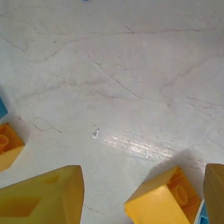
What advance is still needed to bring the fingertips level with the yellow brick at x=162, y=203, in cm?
5.1 centimetres from the fingertips.
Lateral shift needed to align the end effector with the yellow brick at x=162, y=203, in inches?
Best guess: 0.6 inches to the right.
